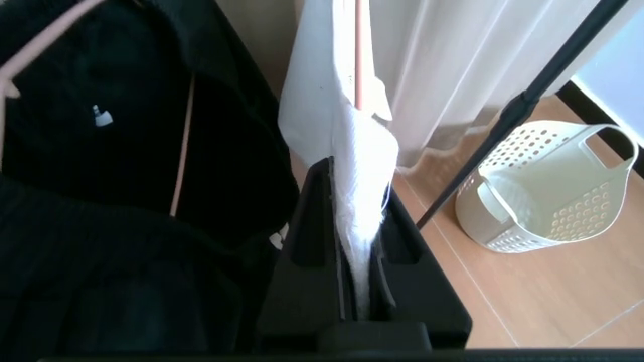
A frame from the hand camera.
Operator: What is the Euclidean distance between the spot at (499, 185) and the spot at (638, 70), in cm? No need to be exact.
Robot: I'd say 62 centimeters.
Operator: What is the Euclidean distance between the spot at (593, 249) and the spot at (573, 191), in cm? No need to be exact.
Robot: I'd say 25 centimeters.
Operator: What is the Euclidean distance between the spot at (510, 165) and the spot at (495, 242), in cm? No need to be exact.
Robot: I'd say 32 centimeters.
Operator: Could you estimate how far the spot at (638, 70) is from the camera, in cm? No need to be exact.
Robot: That's 115 centimeters.
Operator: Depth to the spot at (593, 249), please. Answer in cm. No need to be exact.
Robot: Roughly 114 centimeters from the viewpoint.
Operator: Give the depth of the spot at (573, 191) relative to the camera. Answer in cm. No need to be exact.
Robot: Roughly 108 centimeters.
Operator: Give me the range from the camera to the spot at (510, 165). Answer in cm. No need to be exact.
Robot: I'd estimate 119 centimeters.
